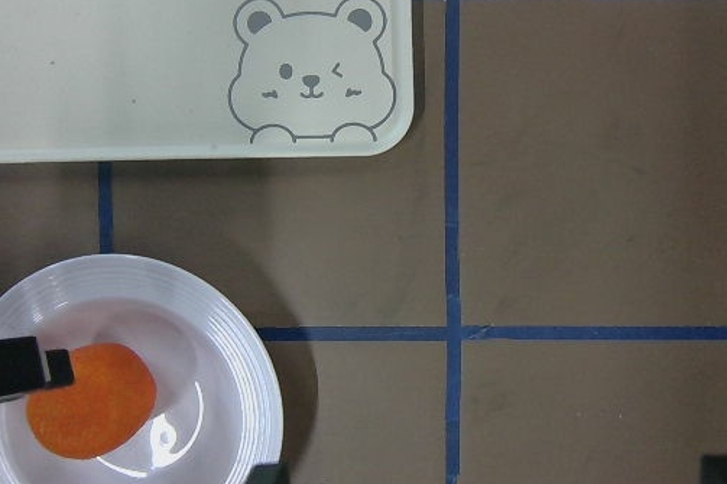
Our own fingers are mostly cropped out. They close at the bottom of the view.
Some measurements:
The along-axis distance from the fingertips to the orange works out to 24 cm.
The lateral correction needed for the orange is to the left.
